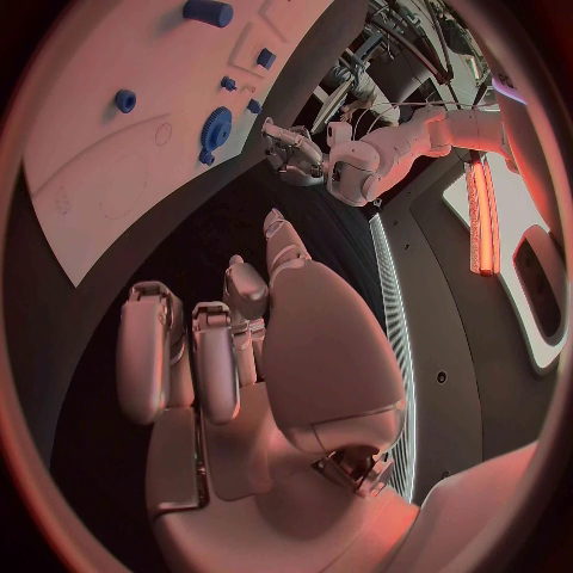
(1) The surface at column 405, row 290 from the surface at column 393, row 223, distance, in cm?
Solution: Around 103.6 cm
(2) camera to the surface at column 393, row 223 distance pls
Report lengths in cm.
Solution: Around 206.5 cm
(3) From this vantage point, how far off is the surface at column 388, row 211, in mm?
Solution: Around 2233 mm
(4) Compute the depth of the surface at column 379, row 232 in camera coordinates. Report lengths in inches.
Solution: Around 87.1 in
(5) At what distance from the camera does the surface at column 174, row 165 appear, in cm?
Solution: Around 17.4 cm
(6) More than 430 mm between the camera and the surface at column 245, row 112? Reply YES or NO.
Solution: NO
